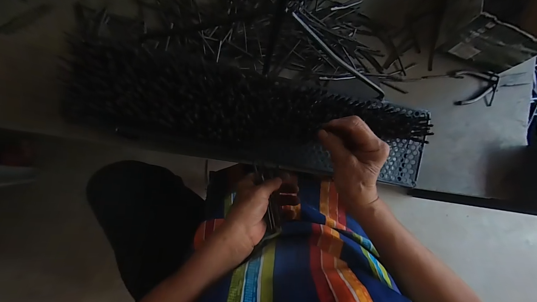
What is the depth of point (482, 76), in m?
0.514
